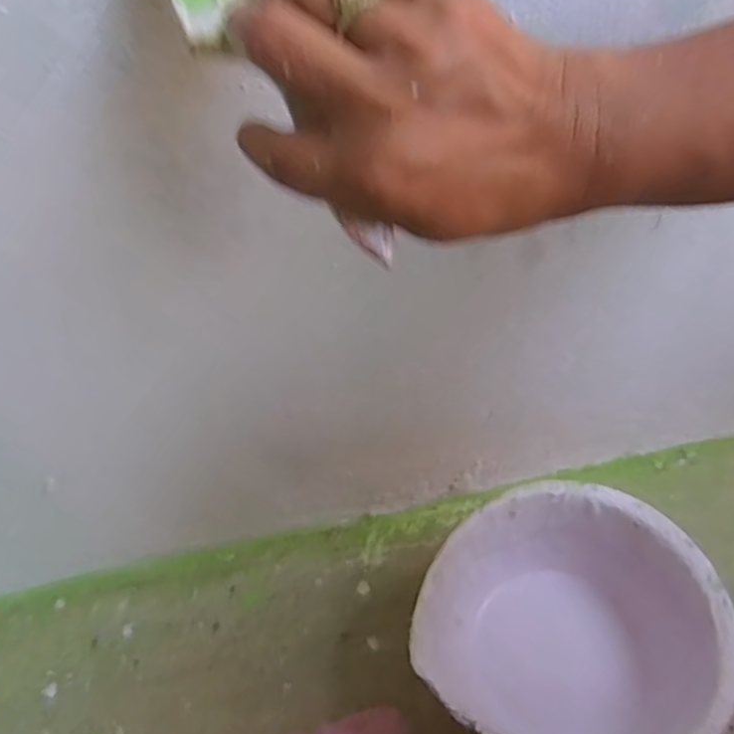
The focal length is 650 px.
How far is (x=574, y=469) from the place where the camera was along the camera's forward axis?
0.708m

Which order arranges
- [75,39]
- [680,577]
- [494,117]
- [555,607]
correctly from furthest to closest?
[555,607]
[680,577]
[75,39]
[494,117]

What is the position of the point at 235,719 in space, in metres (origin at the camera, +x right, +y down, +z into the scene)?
(-0.116, 0.311, 0.571)

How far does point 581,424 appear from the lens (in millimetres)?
655

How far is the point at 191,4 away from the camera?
0.859 feet

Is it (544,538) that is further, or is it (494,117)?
(544,538)

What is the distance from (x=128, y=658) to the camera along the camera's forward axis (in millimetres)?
610

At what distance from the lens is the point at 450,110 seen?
0.216m

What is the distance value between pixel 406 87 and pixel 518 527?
0.463 metres

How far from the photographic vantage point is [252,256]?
0.421m

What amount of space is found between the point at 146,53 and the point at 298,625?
0.507m

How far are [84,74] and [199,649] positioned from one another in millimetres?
502

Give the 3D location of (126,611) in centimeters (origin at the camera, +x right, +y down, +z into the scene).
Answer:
(-23.5, 24.0, 64.0)

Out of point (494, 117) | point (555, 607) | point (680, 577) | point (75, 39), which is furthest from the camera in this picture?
point (555, 607)

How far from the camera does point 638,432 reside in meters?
0.688

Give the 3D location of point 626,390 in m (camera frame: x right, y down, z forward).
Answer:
(0.254, 0.023, 0.627)

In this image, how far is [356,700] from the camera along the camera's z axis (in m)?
0.578

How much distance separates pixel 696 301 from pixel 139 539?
57.6cm

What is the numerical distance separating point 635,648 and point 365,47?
55.8cm

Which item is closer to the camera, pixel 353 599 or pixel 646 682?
pixel 646 682

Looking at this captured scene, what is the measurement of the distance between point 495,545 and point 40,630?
44.0cm

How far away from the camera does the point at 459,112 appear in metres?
0.218
